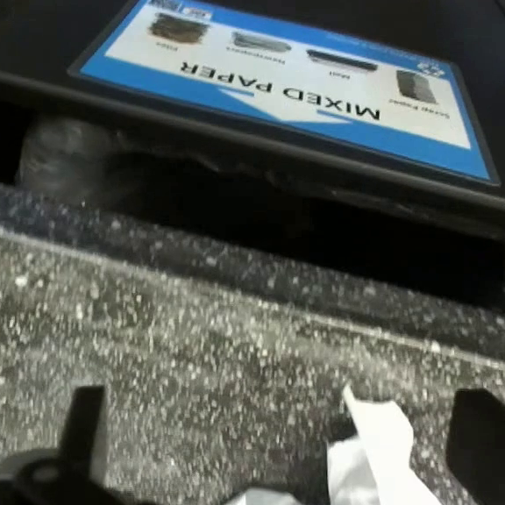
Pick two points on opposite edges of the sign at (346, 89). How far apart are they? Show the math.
Physical size ≈ 28.3 cm
Edge pixels: (113, 29), (475, 123)
Size in pixels = √((475 − 113)² + (123 − 29)²) = 374 px
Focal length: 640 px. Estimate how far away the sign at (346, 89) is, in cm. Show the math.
Depth = focal length × physical size / size in pixels = 640 × 28.3 / 374 = 48.4 cm
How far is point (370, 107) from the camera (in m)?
0.47
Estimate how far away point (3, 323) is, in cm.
30.7
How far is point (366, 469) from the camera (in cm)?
27.0
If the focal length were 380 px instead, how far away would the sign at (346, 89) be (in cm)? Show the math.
Depth = focal length × physical size / size in pixels = 380 × 28.3 / 374 = 28.8 cm
